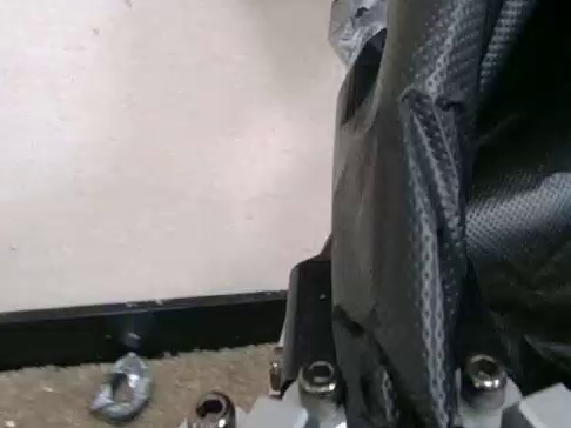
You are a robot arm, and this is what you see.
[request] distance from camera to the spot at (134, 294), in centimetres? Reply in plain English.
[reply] In camera coordinates, the spot at (134, 294) has a depth of 58.1 cm.
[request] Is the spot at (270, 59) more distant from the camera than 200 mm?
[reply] Yes.
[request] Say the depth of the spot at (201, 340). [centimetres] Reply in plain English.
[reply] Along the camera's viewing axis, the spot at (201, 340) is 61.7 cm out.
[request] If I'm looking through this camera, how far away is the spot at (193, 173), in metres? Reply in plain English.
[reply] The z-distance from the camera to the spot at (193, 173) is 0.525 m.
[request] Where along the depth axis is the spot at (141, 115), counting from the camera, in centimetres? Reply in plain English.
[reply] From the lens, the spot at (141, 115) is about 48.8 cm away.
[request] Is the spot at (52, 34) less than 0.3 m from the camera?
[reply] No.
